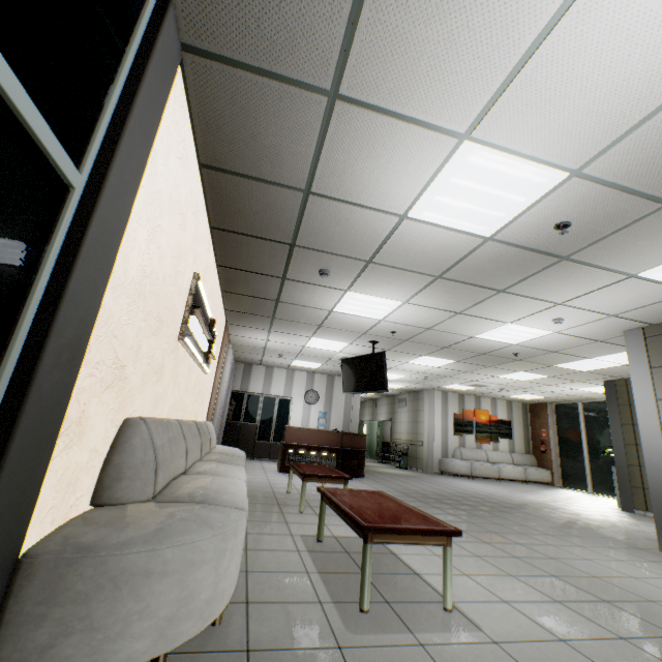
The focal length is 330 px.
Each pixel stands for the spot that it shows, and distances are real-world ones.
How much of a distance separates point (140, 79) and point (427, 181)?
2.19m

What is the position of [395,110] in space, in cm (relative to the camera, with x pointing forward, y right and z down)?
(229, 45, -152)

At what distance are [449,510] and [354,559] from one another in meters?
3.63

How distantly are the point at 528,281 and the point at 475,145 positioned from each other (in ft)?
8.35

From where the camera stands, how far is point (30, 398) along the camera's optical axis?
1196 mm

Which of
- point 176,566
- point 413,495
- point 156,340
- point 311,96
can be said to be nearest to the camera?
point 176,566

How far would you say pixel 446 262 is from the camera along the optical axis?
162 inches

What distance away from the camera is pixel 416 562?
10.7 ft

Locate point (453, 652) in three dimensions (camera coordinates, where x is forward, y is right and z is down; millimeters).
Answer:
(1901, 704, 1845)

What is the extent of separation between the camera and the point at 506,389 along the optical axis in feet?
39.8

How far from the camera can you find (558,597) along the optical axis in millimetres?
2793

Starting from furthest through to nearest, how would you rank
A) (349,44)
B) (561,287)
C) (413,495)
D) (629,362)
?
(413,495) → (629,362) → (561,287) → (349,44)

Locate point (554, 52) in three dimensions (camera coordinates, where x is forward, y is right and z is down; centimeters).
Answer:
(186, 126, -157)

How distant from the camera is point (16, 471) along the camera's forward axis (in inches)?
46.6

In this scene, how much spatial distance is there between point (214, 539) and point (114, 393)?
40.8 inches

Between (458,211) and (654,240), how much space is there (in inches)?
79.9

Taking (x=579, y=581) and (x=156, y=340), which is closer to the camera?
(x=156, y=340)

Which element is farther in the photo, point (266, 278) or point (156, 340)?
point (266, 278)

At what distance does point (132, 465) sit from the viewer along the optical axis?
1.96 meters

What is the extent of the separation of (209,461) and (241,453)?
77.5 inches

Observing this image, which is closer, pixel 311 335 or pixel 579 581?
pixel 579 581

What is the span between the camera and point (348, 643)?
6.15 feet

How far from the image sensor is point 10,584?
1208 millimetres
